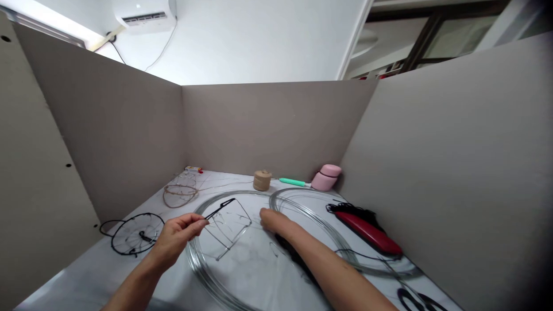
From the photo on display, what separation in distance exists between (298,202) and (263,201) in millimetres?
150

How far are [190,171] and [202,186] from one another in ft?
0.652

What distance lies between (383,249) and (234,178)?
1.819 feet

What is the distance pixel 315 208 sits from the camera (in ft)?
2.173

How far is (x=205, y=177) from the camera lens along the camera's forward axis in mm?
702

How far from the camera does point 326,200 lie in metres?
0.745

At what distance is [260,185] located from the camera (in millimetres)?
680

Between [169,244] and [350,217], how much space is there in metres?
0.581

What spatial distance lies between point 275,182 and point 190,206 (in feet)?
1.557

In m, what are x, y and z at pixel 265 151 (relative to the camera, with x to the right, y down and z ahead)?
(-0.084, -0.040, 1.084)

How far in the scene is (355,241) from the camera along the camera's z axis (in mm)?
549

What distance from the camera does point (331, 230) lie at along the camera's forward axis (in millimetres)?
567

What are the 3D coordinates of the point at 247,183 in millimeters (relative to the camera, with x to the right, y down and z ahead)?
(-144, 193, 727)

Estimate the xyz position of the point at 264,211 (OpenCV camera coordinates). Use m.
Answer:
(-0.037, 0.226, 0.458)

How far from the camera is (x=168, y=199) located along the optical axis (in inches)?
18.08

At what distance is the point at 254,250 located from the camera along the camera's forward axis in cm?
39.0

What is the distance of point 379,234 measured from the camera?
1.901ft
